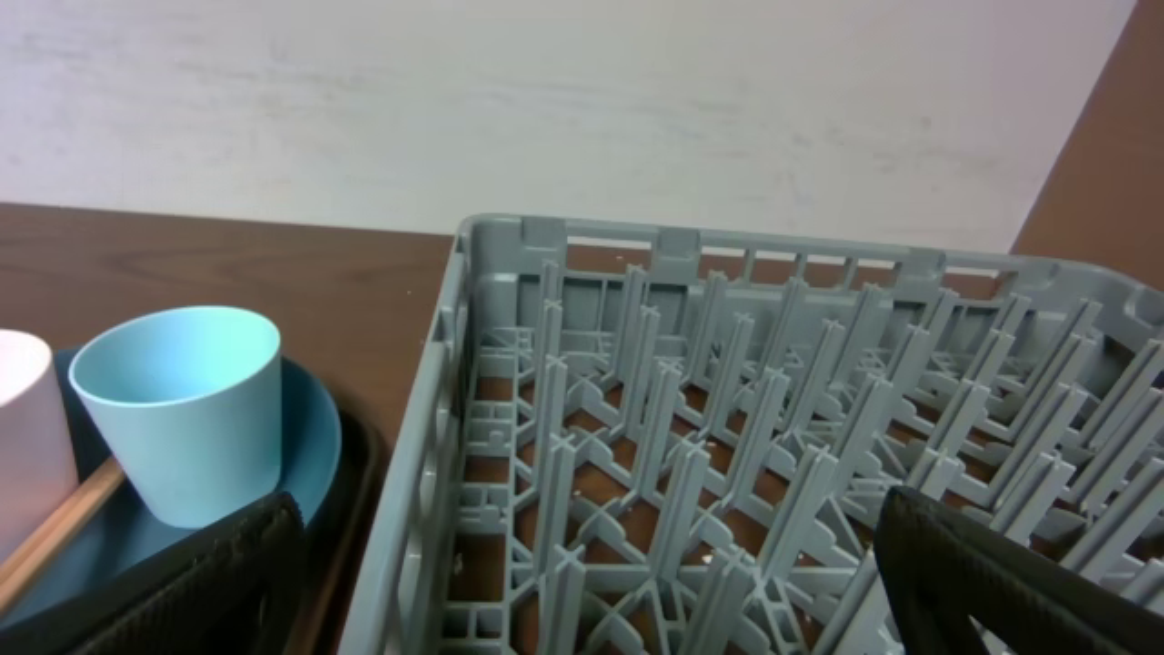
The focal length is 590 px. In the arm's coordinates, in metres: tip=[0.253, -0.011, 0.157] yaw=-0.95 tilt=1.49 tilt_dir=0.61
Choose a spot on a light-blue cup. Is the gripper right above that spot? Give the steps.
Light-blue cup: pixel (175, 381)
Spot straight below the gripper: below the image
Offset right in the image ≈ -0.183 m
Offset up in the image ≈ 0.163 m
Image right, in the arm's axes = (cos(yaw), sin(yaw)) = (cos(-0.95), sin(-0.95)) = (0.582, -0.813)
Image up, in the arm's axes = (-sin(yaw), cos(yaw)) = (0.813, 0.582)
Move = offset right · image right + offset up · image up = -0.183 · (0.582, -0.813) + 0.163 · (0.813, 0.582) = (0.026, 0.244) m
Target = tip + move = (0.253, -0.011) + (0.026, 0.244) = (0.279, 0.233) m
Distance to move = √(0.026² + 0.244²) = 0.245 m
Lined up (within 0.02 m)? 0.245 ≥ 0.02, so no
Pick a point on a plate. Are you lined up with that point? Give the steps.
Plate: pixel (122, 535)
Spot straight below the gripper: below the image
Offset right in the image ≈ -0.193 m
Offset up in the image ≈ 0.117 m
Image right, in the arm's axes = (cos(yaw), sin(yaw)) = (cos(-0.95), sin(-0.95)) = (0.582, -0.813)
Image up, in the arm's axes = (-sin(yaw), cos(yaw)) = (0.813, 0.582)
Move = offset right · image right + offset up · image up = -0.193 · (0.582, -0.813) + 0.117 · (0.813, 0.582) = (-0.017, 0.225) m
Target = tip + move = (0.253, -0.011) + (-0.017, 0.225) = (0.236, 0.214) m
Distance to move = √((-0.017)² + 0.225²) = 0.226 m
Lined up (within 0.02 m)? 0.226 ≥ 0.02, so no
